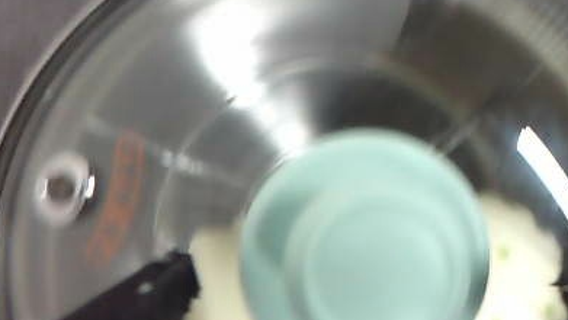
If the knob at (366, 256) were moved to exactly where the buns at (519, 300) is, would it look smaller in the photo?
yes
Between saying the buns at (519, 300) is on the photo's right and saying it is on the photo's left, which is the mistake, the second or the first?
the second
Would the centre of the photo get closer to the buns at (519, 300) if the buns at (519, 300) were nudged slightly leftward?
yes
